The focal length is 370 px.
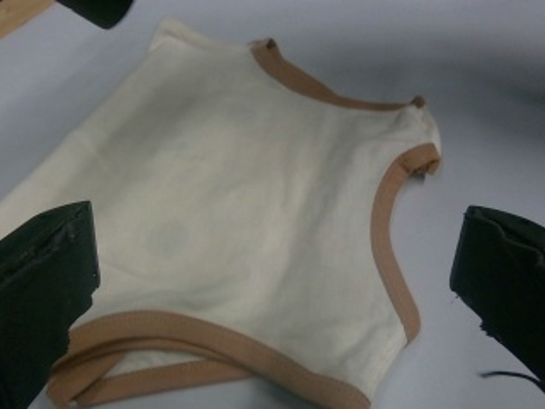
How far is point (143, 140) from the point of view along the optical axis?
0.822 feet

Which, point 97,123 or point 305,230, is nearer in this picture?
point 305,230

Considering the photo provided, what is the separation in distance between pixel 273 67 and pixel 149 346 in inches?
9.42

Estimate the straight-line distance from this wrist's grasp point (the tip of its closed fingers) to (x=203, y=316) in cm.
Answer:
8.8

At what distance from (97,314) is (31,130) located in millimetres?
157

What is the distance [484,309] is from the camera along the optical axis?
0.267ft

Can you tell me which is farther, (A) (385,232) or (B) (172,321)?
(A) (385,232)

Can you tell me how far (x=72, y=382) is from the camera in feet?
0.51

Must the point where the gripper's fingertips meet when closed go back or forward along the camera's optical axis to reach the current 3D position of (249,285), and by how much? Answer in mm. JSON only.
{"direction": "forward", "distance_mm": 77}

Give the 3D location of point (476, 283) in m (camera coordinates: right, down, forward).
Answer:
(0.043, 0.017, 0.083)

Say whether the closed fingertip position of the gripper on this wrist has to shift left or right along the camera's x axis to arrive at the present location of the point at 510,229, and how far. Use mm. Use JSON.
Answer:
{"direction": "right", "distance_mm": 47}

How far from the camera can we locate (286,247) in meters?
0.21

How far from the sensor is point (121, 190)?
0.732 ft

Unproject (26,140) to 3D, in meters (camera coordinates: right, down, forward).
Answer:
(-0.172, -0.045, 0.244)

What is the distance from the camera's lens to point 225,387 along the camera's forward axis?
0.529 ft

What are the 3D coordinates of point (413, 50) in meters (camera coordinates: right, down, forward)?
(0.125, -0.139, 0.343)

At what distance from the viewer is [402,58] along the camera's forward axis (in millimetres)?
333

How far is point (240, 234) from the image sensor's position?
0.21 metres

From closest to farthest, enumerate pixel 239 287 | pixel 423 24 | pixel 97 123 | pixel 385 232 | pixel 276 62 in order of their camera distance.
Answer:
pixel 239 287, pixel 385 232, pixel 97 123, pixel 276 62, pixel 423 24

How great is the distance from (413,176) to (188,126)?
0.16 m

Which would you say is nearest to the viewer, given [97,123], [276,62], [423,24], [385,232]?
[385,232]

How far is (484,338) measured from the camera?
0.604 feet

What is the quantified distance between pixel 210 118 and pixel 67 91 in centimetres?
12.1

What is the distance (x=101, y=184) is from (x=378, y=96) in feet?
0.71

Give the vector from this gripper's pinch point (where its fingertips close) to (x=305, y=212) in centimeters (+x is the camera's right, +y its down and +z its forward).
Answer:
(2.0, -0.3, 10.8)

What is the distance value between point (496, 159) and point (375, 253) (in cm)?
12.1
